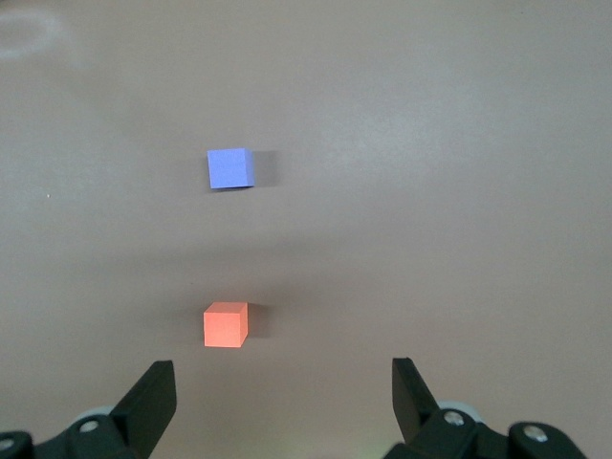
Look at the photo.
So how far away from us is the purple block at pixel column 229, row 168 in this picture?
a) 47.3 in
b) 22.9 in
b
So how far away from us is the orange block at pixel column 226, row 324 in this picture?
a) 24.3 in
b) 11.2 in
a
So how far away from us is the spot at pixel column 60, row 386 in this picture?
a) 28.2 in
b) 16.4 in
a
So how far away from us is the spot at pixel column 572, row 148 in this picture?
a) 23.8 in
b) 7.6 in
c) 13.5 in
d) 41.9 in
a
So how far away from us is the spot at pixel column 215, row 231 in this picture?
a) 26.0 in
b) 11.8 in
a
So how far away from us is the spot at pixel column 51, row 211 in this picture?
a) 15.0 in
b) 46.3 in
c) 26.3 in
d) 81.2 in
c
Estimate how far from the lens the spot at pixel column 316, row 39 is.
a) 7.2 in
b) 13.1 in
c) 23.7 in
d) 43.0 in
c
